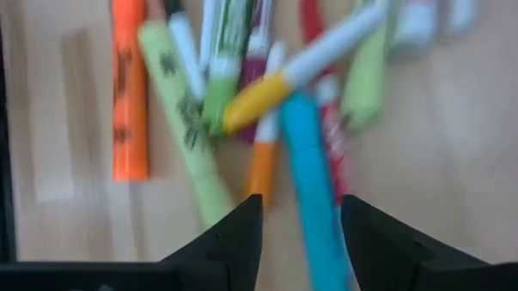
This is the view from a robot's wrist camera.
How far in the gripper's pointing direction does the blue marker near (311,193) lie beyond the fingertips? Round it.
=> 2 cm
